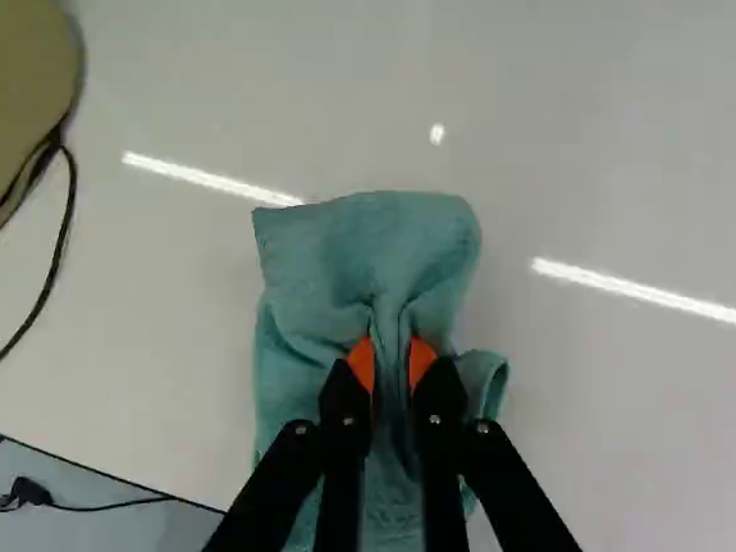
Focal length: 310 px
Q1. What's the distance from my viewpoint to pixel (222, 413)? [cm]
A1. 20.4cm

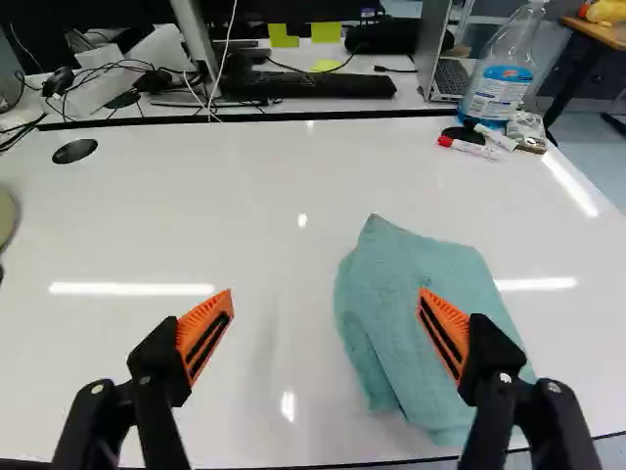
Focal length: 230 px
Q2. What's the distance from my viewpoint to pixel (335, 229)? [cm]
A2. 34.8cm

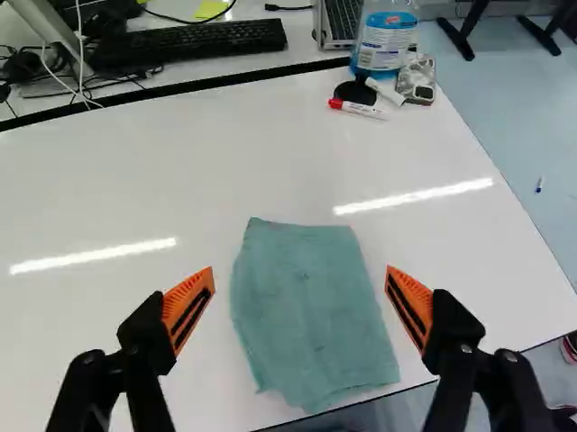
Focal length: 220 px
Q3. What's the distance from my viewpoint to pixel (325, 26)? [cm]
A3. 49.8cm

